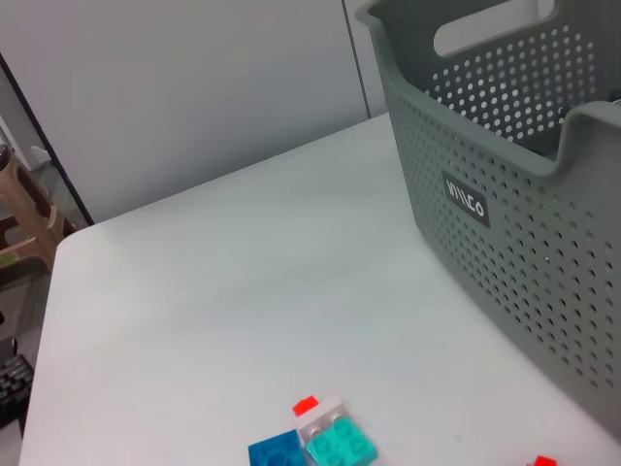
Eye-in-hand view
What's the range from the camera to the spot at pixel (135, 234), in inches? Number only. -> 27.0
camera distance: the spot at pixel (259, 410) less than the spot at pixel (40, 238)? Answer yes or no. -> Yes.
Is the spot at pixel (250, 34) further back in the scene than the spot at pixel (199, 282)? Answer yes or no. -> Yes.
